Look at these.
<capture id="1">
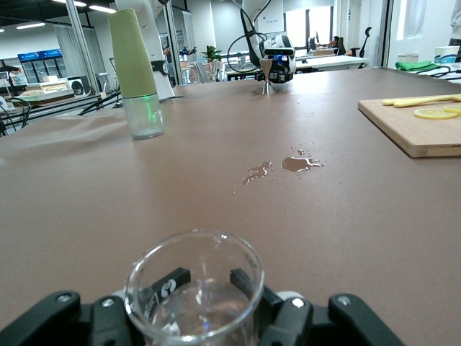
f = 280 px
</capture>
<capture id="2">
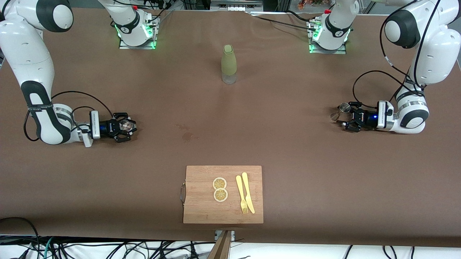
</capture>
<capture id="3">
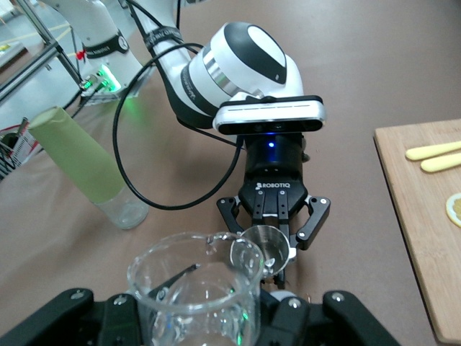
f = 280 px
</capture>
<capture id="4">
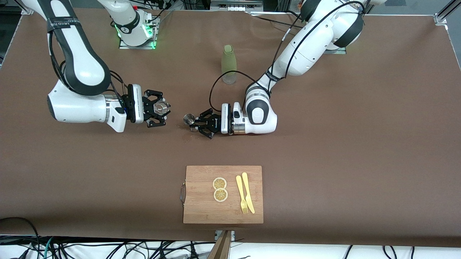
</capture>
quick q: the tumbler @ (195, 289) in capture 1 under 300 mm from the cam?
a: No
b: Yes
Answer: b: Yes
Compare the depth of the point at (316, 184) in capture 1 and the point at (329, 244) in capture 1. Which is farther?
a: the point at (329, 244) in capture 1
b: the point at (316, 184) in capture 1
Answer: b: the point at (316, 184) in capture 1
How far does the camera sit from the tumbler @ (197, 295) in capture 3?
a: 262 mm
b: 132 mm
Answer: b: 132 mm
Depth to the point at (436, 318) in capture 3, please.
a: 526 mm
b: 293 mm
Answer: b: 293 mm
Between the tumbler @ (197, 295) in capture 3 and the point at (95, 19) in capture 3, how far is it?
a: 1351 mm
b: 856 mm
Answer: b: 856 mm
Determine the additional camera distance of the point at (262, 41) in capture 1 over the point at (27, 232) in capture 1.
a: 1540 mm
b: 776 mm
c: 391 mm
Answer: b: 776 mm
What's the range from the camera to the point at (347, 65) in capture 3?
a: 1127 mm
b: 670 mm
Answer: b: 670 mm
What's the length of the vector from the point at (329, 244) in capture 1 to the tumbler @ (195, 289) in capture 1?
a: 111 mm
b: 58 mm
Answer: a: 111 mm
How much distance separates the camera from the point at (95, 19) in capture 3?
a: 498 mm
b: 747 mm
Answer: b: 747 mm
